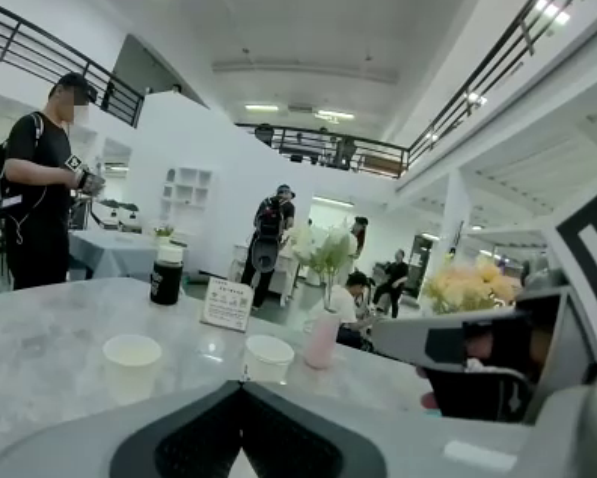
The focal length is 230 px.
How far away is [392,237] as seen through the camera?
5413 millimetres

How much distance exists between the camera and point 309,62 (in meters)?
5.336

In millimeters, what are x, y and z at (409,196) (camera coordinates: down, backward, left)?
(-844, -4496, -2180)

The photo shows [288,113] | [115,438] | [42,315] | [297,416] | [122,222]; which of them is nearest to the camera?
[115,438]

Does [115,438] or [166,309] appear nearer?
[115,438]

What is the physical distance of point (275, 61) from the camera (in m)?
5.394

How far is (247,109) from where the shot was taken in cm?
608.0

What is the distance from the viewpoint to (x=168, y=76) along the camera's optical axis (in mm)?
4582

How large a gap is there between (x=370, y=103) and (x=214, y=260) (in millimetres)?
5527

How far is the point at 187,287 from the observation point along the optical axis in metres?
2.999

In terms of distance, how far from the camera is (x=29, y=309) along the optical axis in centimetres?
24.3

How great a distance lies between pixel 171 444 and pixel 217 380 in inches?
12.57

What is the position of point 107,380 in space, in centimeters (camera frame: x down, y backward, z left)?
(19.3, -20.3, 25.3)

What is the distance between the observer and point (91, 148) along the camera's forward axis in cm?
297.9

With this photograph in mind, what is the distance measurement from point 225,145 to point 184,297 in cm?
373.6

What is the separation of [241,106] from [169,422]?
7.311 m

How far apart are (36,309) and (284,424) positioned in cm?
55.9

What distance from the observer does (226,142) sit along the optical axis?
3766mm

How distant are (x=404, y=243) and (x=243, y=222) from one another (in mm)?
3830

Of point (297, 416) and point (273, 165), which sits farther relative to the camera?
point (273, 165)

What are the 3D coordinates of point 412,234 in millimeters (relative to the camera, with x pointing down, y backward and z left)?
(-146, -5402, -2693)

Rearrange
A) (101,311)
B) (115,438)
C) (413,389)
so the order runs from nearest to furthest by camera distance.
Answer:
(115,438)
(101,311)
(413,389)

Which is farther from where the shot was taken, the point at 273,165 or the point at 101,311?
the point at 273,165
